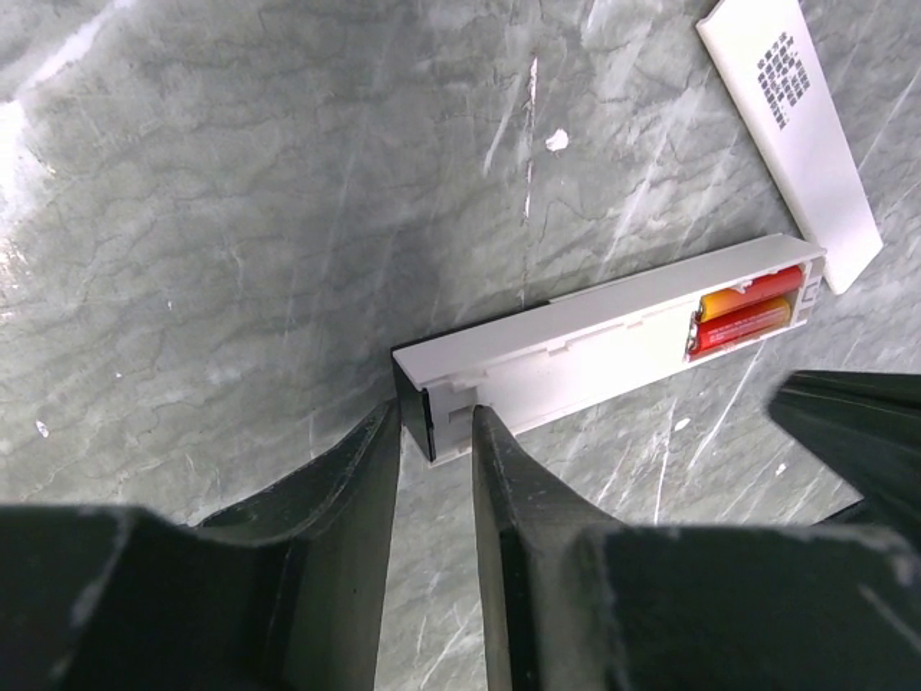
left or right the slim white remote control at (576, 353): Right
